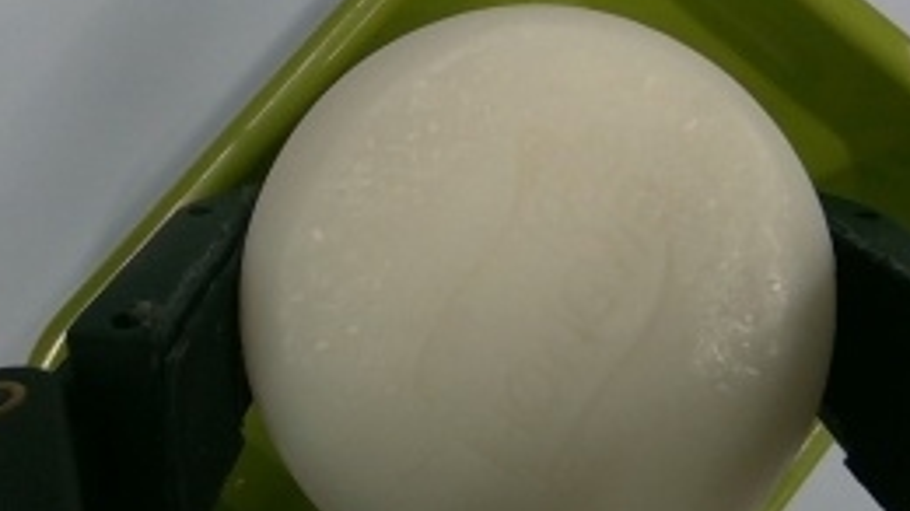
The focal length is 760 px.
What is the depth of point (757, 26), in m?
0.125
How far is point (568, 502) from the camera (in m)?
0.074
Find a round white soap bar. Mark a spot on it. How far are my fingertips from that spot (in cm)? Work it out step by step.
Where the fingertips would meet: at (520, 239), depth ~ 11.4 cm
Round white soap bar: at (540, 278), depth ~ 7.5 cm
Forward = object depth - fingertip depth = 7.5 - 11.4 = -3.9 cm
Right of the fingertips ~ -0.1 cm
Down from the fingertips ~ 0.1 cm
Distance = sqrt(forward**2 + right**2 + down**2) = sqrt((-3.9)**2 + (-0.1)**2 + 0.1**2) = 3.9 cm
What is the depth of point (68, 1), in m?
0.145
